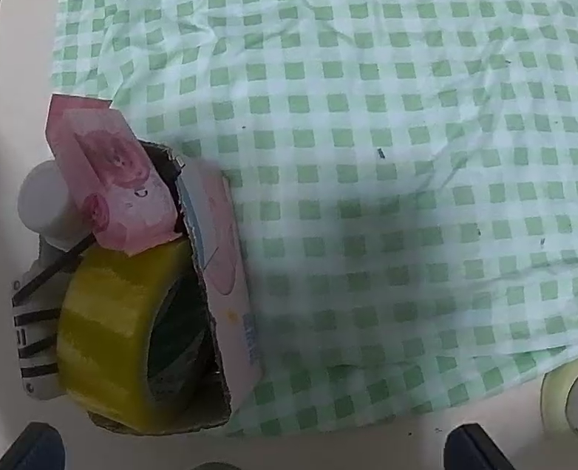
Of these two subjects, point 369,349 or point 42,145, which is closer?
point 369,349

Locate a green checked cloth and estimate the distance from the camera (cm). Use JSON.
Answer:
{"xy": [373, 26], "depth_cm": 31.2}

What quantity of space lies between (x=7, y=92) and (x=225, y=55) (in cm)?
20.7

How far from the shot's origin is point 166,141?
31.8 centimetres

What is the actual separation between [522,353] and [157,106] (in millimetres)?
315

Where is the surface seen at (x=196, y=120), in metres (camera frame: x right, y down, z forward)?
(-0.065, -0.084, 0.317)

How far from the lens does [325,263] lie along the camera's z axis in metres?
0.30

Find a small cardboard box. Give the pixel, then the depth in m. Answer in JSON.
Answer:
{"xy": [222, 278], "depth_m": 0.248}

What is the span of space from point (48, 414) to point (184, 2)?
0.36 m

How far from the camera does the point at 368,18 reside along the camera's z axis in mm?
312

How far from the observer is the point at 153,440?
312mm

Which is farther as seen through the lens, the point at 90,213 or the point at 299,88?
the point at 299,88

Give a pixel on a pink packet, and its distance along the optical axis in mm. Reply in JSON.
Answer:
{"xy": [114, 189], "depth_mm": 184}

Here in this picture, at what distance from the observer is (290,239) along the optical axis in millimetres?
305

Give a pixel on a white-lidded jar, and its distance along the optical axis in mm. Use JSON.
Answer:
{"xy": [44, 208], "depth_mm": 191}

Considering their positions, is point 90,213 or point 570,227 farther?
point 570,227

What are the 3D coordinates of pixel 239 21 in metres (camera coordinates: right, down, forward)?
(-0.034, -0.165, 0.320)

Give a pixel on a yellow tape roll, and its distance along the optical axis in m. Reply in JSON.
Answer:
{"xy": [129, 337], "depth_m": 0.179}

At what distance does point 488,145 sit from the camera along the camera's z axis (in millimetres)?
298

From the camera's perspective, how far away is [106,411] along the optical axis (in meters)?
0.19

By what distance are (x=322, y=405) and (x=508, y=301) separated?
0.15 metres

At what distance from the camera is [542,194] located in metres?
0.29
